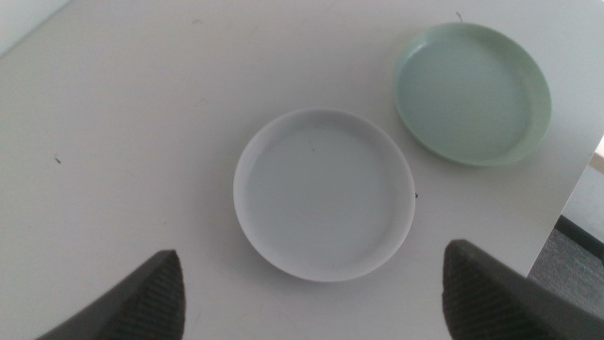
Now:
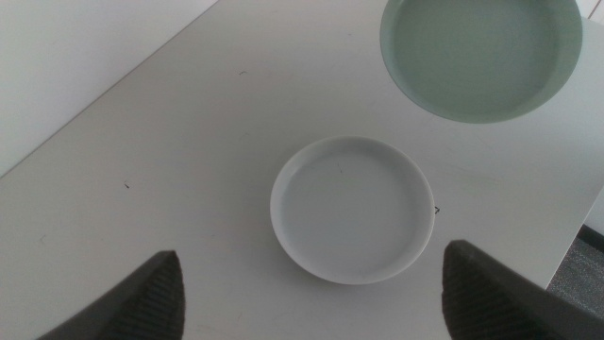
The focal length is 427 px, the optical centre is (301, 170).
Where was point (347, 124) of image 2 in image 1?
[319, 95]
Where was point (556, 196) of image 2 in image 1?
[536, 184]
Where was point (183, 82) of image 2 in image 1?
[126, 35]
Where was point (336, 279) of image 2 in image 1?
[309, 275]
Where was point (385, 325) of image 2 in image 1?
[360, 323]
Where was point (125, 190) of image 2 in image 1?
[56, 165]
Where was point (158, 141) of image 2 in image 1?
[95, 106]
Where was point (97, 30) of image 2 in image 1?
out of view
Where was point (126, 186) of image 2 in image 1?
[57, 161]
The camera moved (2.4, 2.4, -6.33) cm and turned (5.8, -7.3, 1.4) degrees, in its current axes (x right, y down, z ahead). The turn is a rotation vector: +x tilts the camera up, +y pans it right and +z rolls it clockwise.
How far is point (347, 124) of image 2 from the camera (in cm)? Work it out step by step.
Same point in image 1: (319, 95)
Lens distortion: small
Corrected for the turn = (319, 95) rotated by (-5.8, 7.3, -1.4) degrees = (372, 137)
Disparity in x = 372 - 347 = 25 px
Pixels from centre = 372 - 301 = 71 px
Depth = (focal length * move right - pixels from centre * move ahead) / disparity = (427 * 2.4 - 71 * (-6.33)) / 25 = (1024.8 - (-449.43)) / 25 = 1474.23 / 25 = 59.0 cm
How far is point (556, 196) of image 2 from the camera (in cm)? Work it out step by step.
Same point in image 1: (536, 184)
Lens distortion: small
Corrected for the turn = (536, 184) rotated by (-5.8, 7.3, -1.4) degrees = (616, 224)
Disparity in x = 616 - 556 = 60 px
Pixels from centre = 616 - 301 = 315 px
Depth = (focal length * move right - pixels from centre * move ahead) / disparity = (427 * 2.4 - 315 * (-6.33)) / 60 = (1024.8 - (-1993.95)) / 60 = 3018.75 / 60 = 50.3 cm
